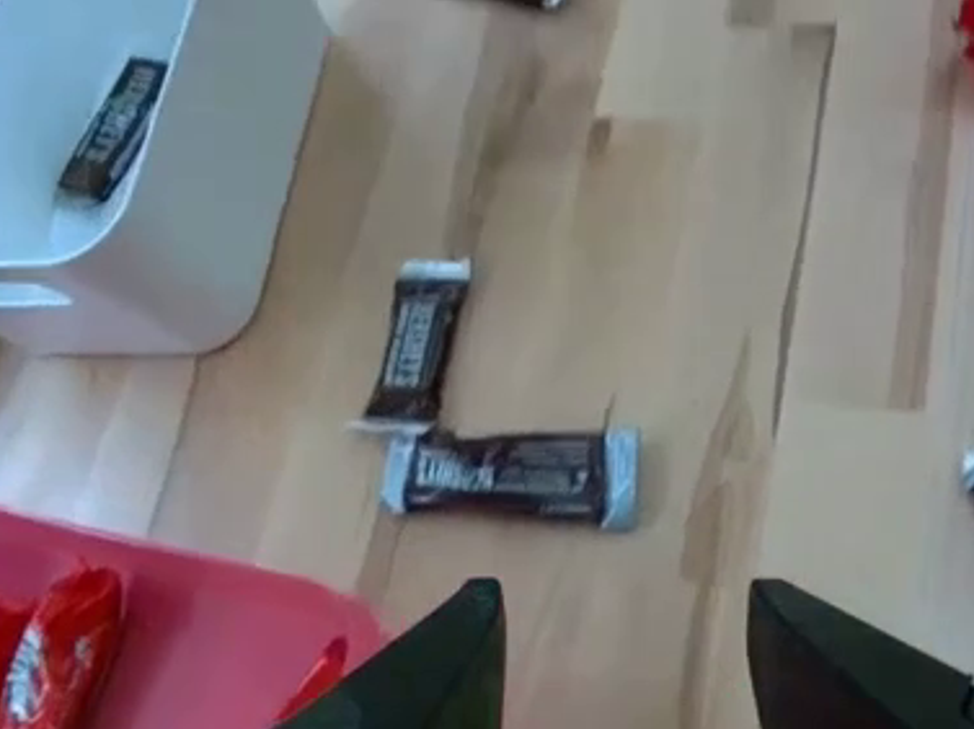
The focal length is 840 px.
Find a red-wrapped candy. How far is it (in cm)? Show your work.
Position in the image: (71, 637)
Edges: (12, 659), (94, 692)
Apparent size = √((94 − 12)² + (692 − 659)²) = 88 px
Real size ≈ 2.9 cm
Distance from the camera = focal length × real size / apparent size = 840 × 2.9 / 88 = 27.7 cm
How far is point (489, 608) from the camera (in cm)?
9.5
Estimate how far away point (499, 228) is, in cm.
32.3
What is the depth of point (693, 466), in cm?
27.3
